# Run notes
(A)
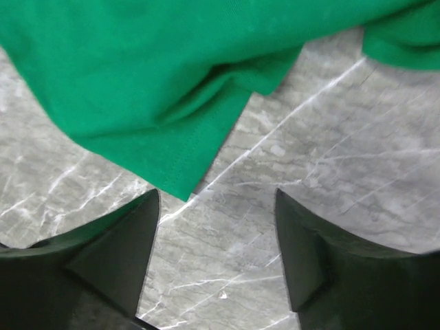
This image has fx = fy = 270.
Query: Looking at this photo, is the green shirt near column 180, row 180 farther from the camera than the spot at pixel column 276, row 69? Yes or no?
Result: yes
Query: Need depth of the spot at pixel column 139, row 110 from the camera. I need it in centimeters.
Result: That's 15.3 cm.
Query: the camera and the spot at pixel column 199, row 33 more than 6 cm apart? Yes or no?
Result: yes
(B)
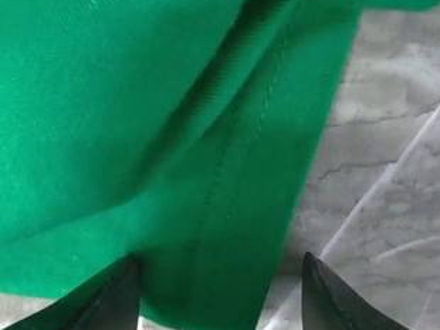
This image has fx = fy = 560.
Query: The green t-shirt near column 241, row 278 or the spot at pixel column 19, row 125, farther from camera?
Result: I'd go with the green t-shirt near column 241, row 278.
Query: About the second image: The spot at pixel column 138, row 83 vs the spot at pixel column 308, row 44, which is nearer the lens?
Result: That would be the spot at pixel column 138, row 83.
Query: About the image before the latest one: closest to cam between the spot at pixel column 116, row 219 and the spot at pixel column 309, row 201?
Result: The spot at pixel column 116, row 219 is nearer the lens.
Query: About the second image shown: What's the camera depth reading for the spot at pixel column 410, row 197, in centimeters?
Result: It's roughly 13.5 cm from the lens.
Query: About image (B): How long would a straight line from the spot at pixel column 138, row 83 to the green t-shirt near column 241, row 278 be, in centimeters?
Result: Straight line: 7.4 cm.
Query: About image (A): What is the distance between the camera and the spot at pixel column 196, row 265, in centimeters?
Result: Estimated at 22.3 cm.
